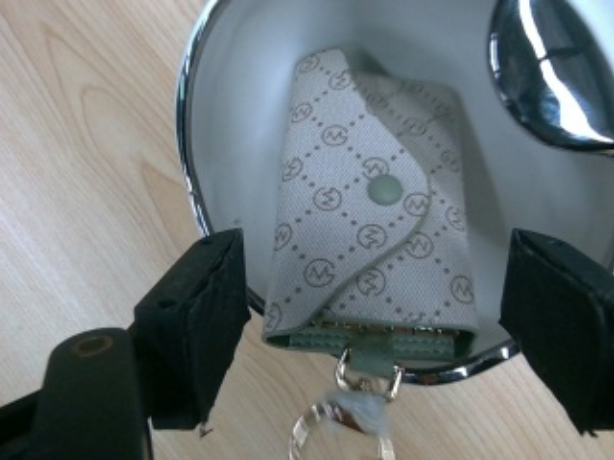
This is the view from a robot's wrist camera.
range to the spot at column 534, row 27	8.1 centimeters
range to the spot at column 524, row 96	8.3 centimeters
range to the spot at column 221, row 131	13.8 centimeters
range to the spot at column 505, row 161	13.2 centimeters
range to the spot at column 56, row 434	5.1 centimeters
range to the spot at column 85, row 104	19.8 centimeters
